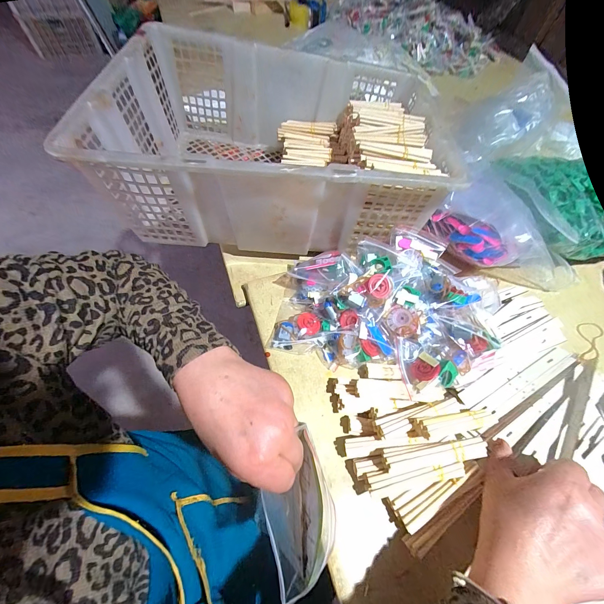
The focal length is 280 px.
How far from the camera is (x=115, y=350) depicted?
1034 millimetres

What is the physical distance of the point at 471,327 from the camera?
356 mm

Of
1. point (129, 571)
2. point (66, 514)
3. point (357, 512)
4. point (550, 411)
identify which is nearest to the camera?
point (66, 514)

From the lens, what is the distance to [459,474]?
28.5 centimetres

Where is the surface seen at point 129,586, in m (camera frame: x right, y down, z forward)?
(-0.142, 0.234, 0.227)

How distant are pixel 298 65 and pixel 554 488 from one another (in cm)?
71.7

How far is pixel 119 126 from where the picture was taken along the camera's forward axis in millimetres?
372

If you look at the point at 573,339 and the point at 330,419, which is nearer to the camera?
the point at 330,419

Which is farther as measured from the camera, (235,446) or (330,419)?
(330,419)

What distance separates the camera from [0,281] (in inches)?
8.09

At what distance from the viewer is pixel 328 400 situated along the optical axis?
352mm

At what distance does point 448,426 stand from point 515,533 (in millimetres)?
95

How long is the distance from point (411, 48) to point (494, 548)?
1.253m

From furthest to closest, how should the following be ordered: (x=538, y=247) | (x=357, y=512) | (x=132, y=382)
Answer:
(x=132, y=382) → (x=538, y=247) → (x=357, y=512)

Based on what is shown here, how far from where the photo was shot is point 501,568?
214 millimetres

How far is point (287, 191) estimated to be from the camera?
331 millimetres

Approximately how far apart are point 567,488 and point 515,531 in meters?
0.058

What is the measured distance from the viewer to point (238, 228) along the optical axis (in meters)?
0.413

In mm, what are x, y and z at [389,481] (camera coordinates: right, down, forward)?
(92, 188, 289)

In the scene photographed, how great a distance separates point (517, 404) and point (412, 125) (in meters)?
0.414

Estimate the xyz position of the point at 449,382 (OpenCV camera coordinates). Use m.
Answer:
(0.177, 0.097, 0.332)

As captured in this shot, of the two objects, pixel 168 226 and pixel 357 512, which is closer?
pixel 357 512

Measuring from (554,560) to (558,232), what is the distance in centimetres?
40.1
